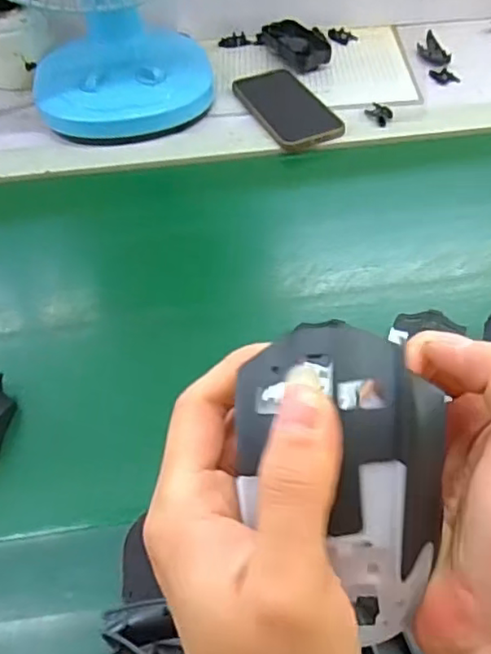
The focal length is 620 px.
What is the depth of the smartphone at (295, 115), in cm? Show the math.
Edge pixels: (232, 82), (345, 131)
True size across the view ≈ 14.4 cm
Size in the image = √((345 - 232)² + (131 - 82)²) = 123 px
Distance = focal length · true size / size in the image = 620 · 14.4 / 123 = 72.6 cm
